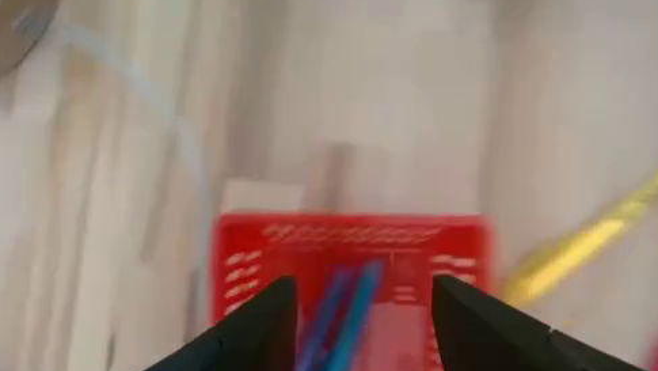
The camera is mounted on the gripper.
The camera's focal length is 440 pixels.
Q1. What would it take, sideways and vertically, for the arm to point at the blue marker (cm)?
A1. left: 0.2 cm / down: 7.2 cm

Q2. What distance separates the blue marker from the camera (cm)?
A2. 22.3 cm

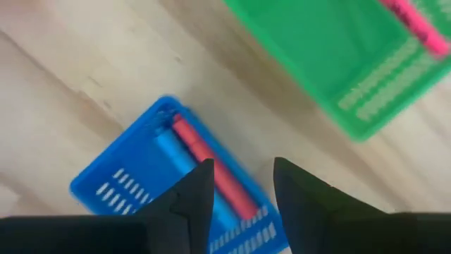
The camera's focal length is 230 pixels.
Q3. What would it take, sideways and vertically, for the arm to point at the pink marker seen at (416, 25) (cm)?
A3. right: 11.9 cm / up: 6.7 cm

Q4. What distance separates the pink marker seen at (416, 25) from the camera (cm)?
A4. 15.1 cm

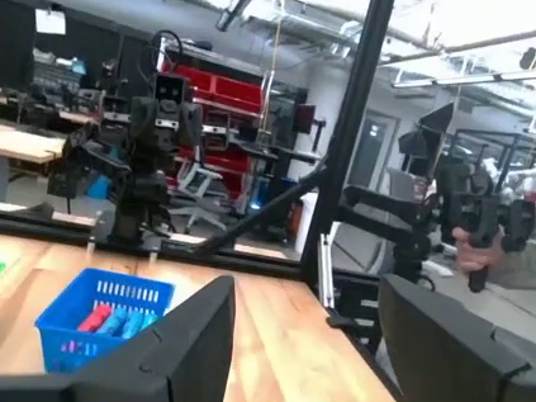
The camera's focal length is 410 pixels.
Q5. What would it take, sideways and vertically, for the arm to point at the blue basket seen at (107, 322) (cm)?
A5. left: 20.6 cm / down: 21.4 cm

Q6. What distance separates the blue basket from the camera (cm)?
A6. 47.8 cm

